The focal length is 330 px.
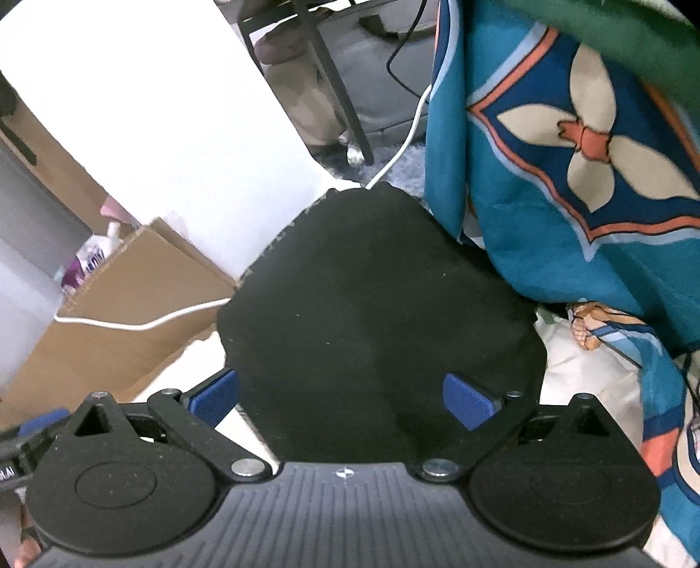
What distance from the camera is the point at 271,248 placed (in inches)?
15.38

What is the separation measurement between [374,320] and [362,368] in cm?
4.7

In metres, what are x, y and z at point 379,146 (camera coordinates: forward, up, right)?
(0.592, 0.302, 0.059)

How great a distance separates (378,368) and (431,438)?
75mm

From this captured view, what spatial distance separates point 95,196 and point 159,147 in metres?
0.40

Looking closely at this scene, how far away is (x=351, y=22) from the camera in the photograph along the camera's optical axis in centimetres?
42.2

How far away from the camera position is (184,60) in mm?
255

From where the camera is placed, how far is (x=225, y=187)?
39.0cm

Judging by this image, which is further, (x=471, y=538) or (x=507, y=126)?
(x=507, y=126)

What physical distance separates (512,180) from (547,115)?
0.07 m

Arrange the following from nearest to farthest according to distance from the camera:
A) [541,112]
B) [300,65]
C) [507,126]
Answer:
[541,112] → [507,126] → [300,65]

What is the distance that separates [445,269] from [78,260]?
1.799ft

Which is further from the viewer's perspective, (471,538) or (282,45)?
(282,45)

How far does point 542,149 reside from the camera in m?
0.18

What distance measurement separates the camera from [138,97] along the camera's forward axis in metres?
0.26

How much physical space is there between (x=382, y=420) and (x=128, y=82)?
17.02 inches

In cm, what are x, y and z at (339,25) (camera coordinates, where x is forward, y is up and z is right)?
(42.6, 48.4, -1.7)

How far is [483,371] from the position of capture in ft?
0.86

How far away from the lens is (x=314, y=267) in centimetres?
34.3

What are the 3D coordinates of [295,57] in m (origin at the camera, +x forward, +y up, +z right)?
(0.565, 0.531, -0.119)

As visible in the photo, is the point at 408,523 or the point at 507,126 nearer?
the point at 408,523

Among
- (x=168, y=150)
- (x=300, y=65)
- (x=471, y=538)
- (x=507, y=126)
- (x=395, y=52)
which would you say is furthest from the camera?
(x=300, y=65)

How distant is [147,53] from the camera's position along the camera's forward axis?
0.740 feet
